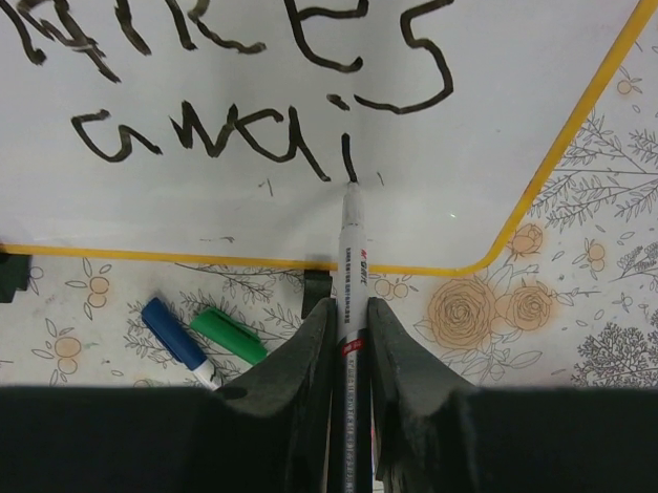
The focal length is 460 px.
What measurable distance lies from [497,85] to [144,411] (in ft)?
0.476

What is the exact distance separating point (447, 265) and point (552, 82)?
0.105 meters

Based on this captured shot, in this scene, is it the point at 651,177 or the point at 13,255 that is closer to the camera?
the point at 13,255

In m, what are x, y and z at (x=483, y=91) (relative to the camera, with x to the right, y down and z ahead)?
(0.051, -0.051, 0.147)

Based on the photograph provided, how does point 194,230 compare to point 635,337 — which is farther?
point 635,337

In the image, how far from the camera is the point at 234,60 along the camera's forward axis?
14.1 cm

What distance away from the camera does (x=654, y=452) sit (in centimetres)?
2.9

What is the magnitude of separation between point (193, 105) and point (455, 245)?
5.10 inches

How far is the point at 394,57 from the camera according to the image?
0.141m

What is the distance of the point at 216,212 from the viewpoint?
19.3cm

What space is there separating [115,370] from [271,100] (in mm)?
174

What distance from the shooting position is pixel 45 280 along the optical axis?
0.240 metres

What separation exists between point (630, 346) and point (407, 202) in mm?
183

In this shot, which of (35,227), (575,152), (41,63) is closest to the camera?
(41,63)

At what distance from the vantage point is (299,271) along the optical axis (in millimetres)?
248

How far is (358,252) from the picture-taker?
0.149m

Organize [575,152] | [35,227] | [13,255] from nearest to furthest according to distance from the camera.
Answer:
[35,227], [13,255], [575,152]

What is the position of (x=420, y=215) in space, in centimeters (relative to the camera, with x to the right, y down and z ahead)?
(4.0, -1.4, 19.8)

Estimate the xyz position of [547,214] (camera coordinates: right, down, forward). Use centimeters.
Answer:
(12.6, -1.9, 25.5)

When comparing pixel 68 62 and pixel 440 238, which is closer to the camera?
pixel 68 62

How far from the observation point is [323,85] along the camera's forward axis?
0.491 feet

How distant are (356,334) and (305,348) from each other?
27mm

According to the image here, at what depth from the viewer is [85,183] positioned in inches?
6.87
